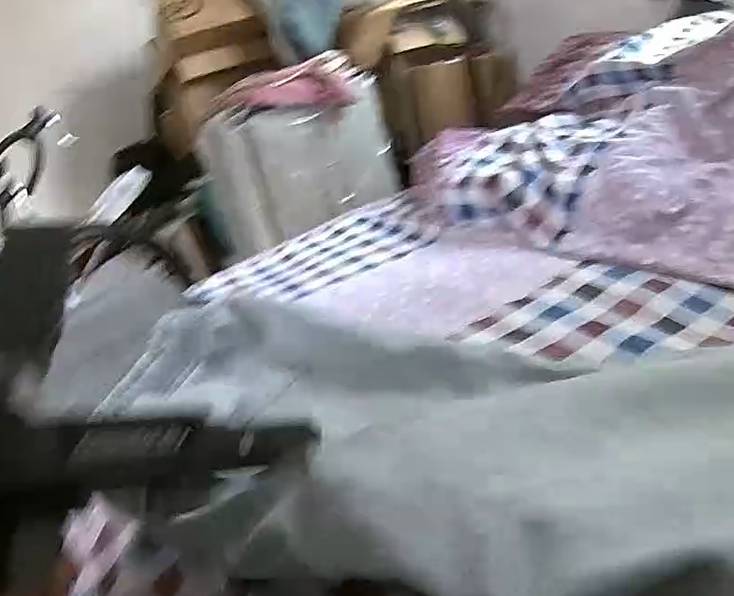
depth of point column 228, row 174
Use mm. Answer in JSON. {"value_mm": 1370}
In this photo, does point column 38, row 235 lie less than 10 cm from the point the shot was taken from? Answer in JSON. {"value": false}
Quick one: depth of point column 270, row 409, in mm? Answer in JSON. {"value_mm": 385}
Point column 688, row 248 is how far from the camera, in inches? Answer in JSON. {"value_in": 20}
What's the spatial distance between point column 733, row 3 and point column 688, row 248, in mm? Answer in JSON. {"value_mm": 801}
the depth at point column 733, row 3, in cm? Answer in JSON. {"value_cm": 88}
